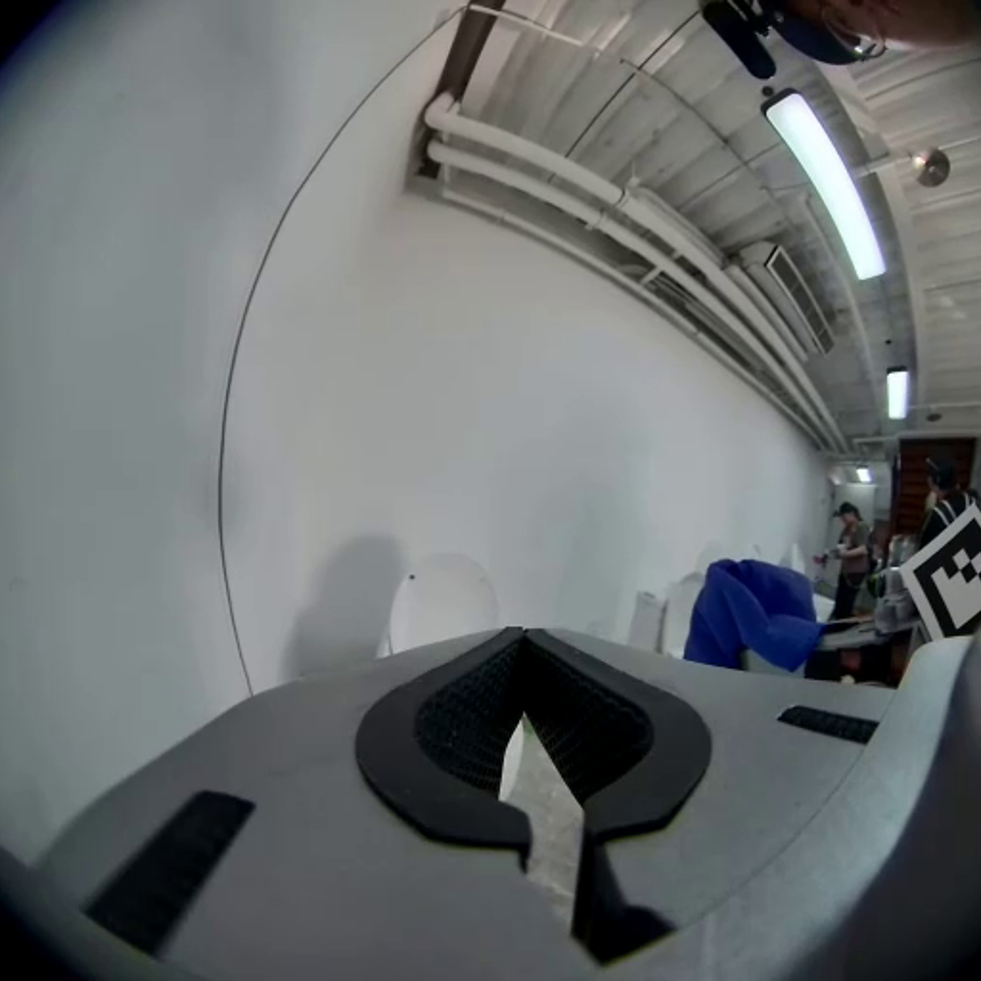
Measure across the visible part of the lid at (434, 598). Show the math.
Physical size ≈ 35.6 cm
Endpoints: (392, 608), (491, 585)
Size in the image = √((491 − 392)² + (608 − 585)²) = 102 px
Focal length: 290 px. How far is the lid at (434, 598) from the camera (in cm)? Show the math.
Distance = focal length × physical size ÷ size in the image = 290 × 35.6 ÷ 102 = 101.2 cm
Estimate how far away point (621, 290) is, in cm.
157.1
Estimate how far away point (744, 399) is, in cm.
220.7
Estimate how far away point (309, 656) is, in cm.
103.0
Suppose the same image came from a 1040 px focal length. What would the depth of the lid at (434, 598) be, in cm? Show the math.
Distance = focal length × physical size ÷ size in the image = 1040 × 35.6 ÷ 102 = 363.0 cm
